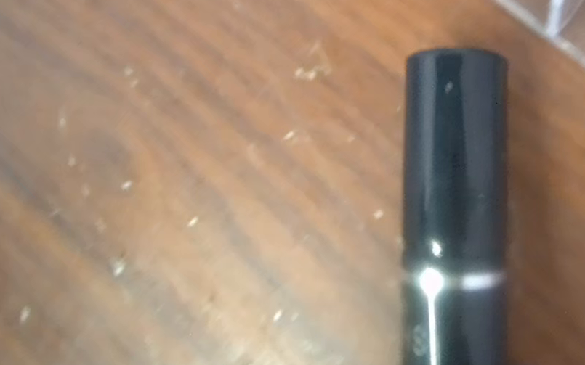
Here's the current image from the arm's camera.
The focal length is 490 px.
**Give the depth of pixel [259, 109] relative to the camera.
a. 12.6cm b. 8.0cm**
a

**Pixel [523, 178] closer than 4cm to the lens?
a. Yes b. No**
b

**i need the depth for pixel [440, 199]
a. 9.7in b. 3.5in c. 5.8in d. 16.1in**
b

